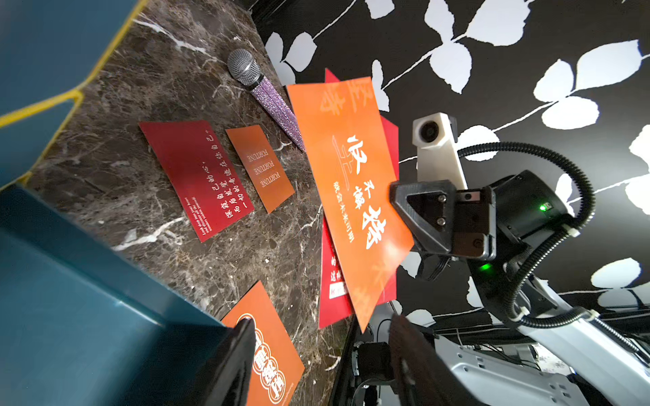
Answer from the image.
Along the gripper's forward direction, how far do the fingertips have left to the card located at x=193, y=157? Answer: 221 millimetres
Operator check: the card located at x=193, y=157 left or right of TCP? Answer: left
